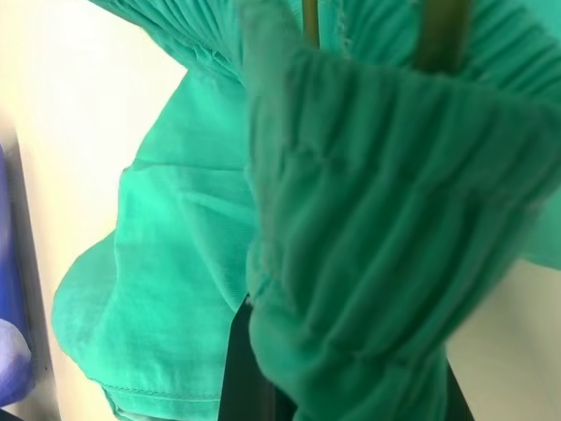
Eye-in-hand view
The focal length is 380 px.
camera range to the surface at 356,162 (centimeters) = 6.7
range to the surface at 60,383 (centimeters) = 33.9
depth separation the surface at 344,368 to the surface at 131,367 (centimeters) = 5.3
relative depth the surface at 0,412 wrt the surface at 471,242 (centimeters) = 24.7
the surface at 61,56 camera depth (centimeters) = 31.1
true distance the surface at 356,162 to the surface at 471,242 (centimeters) = 2.6
